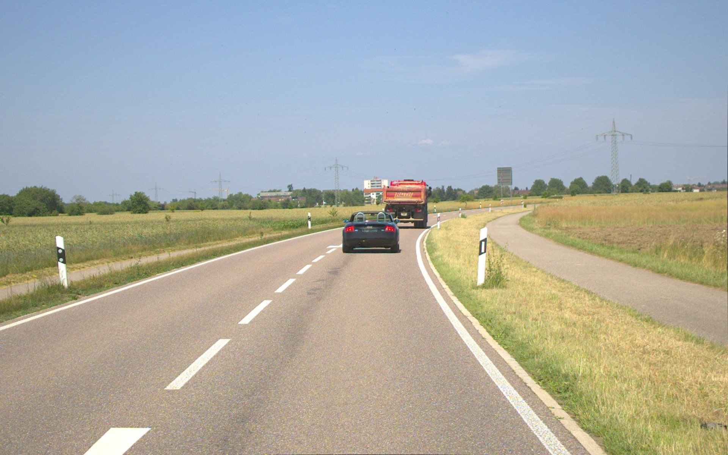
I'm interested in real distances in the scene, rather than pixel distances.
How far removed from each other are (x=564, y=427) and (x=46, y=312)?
11.4 m

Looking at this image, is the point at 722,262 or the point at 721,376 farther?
the point at 722,262

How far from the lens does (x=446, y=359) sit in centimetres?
1274

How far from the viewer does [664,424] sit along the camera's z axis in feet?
29.0

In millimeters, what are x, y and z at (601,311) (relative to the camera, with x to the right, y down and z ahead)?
(3538, 1299, 19177)

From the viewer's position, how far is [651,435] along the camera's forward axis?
27.0ft

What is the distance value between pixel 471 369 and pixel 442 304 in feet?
25.9

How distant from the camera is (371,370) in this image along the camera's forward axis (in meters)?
11.9

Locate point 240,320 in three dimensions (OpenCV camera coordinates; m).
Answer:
(-1.57, 1.26, 16.83)

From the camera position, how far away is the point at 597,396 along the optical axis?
32.3 ft

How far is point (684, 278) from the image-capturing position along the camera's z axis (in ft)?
98.6

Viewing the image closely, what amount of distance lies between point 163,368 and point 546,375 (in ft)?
11.5

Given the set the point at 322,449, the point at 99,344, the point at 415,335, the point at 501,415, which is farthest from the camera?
the point at 415,335

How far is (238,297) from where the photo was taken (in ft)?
68.8

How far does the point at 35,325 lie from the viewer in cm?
1629

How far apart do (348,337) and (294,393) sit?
434 centimetres

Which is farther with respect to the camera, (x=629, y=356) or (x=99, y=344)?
(x=99, y=344)

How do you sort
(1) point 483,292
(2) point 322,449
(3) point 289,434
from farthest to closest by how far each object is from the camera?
(1) point 483,292, (3) point 289,434, (2) point 322,449

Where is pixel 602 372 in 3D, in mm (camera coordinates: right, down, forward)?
(2066, 1278, 11132)

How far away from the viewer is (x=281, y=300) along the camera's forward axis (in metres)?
20.1

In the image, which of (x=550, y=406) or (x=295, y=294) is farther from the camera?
(x=295, y=294)

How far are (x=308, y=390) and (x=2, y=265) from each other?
30.4 m

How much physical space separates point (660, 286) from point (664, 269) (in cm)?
619
